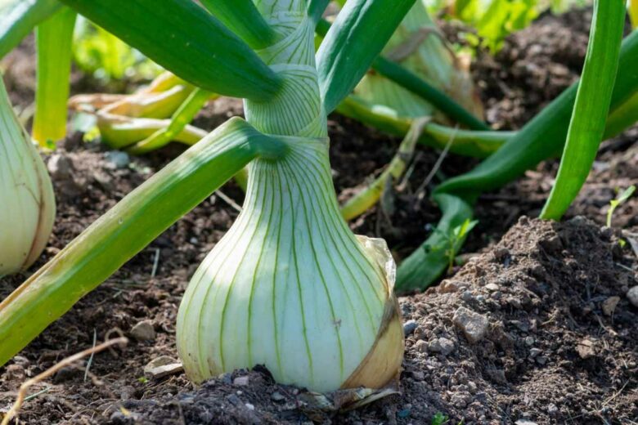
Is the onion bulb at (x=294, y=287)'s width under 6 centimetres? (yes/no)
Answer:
No.
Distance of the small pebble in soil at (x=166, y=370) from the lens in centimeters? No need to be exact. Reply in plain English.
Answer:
Roughly 62 centimetres.
